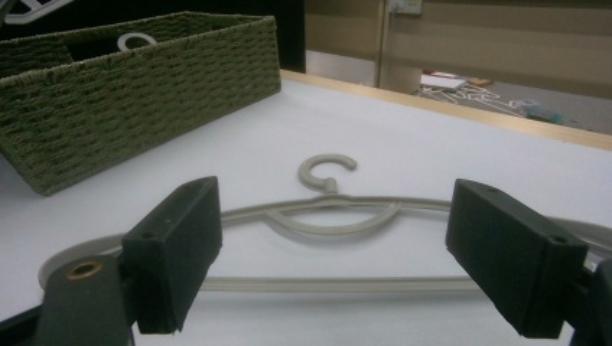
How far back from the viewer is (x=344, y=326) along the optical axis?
7.92 inches

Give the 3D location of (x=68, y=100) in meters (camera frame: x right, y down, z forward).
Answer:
(-0.244, -0.075, 0.321)

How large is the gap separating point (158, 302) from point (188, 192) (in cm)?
2.9

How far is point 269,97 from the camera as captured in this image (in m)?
0.532

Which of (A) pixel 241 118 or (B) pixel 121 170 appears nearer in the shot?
(B) pixel 121 170

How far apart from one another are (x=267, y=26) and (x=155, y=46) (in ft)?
0.613

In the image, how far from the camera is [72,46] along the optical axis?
20.57 inches

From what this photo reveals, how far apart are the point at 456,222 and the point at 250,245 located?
0.641 feet

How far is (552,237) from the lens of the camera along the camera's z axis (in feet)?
0.217

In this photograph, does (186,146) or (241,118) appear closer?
(186,146)

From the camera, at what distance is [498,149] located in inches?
14.29

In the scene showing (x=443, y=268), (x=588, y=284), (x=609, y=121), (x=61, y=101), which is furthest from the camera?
(x=609, y=121)

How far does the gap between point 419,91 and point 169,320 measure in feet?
7.883

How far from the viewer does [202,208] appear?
3.24 inches

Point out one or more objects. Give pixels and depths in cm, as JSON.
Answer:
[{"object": "basket", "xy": [145, 92], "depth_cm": 37.7}]

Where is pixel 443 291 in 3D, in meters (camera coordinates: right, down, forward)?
(0.096, 0.083, 0.216)

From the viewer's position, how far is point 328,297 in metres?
0.219

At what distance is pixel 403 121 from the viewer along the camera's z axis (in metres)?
0.432
